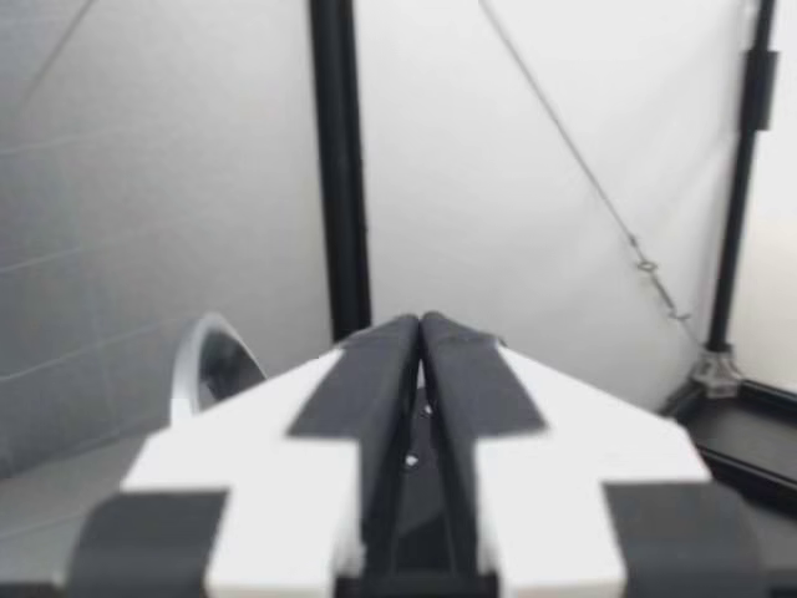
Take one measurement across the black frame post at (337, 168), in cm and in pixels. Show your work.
Real size ≈ 2.2 cm
Endpoints: (321, 170), (360, 167)
Apparent size = √((360 − 321)² + (170 − 167)²) = 39 px
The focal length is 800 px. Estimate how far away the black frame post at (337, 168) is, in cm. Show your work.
Distance from the camera = focal length × real size ÷ apparent size = 800 × 2.2 ÷ 39 = 45.1 cm
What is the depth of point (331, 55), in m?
0.414
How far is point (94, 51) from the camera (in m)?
0.337
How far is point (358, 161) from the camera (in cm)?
44.3
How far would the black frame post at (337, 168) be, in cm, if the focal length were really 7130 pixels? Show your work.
Distance from the camera = focal length × real size ÷ apparent size = 7130 × 2.2 ÷ 39 = 402.2 cm
